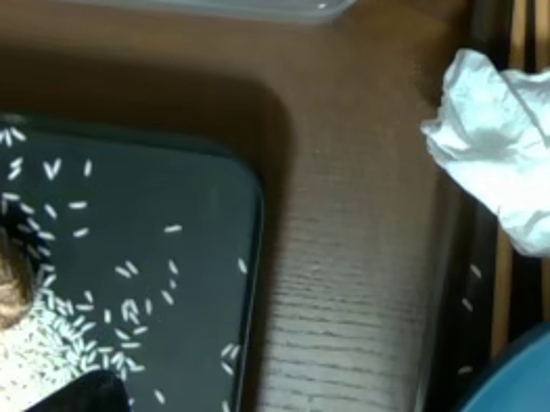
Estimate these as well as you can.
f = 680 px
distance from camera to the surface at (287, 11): 27.4 cm
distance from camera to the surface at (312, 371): 29.2 cm
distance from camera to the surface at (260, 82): 27.9 cm
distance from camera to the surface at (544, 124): 23.1 cm
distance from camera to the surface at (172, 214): 28.9 cm
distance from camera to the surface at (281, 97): 27.9 cm
